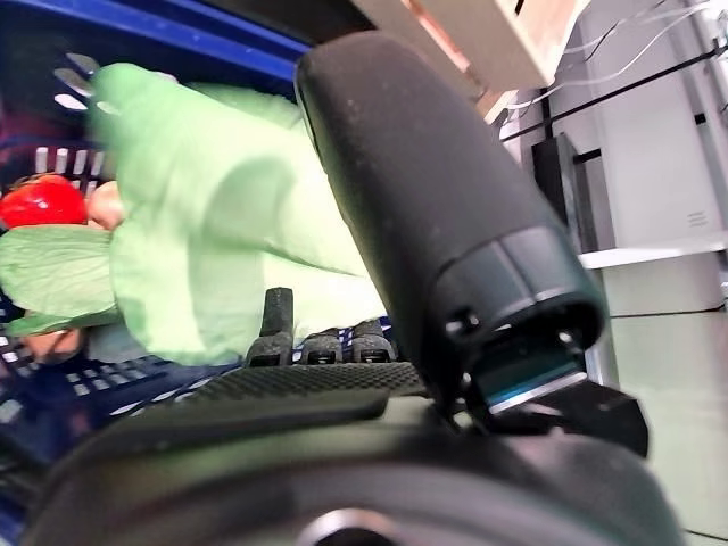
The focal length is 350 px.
- Figure out whether the cabbage @ (229,217) or point (495,303) is nearer the camera.
- Point (495,303).
- From where this photo was taken, how far away is point (176,346) in inches? Roughly is fine.
- 7 inches.
- Point (18,214) is how far from the camera in inches? Roughly is fine.
- 11 inches.
- How much more distant than point (54,127) is point (516,79) in inches? Roughly is fine.
- 2 inches.
- How far does the camera sit from point (273,82) in inches? Roughly is fine.
- 12 inches.
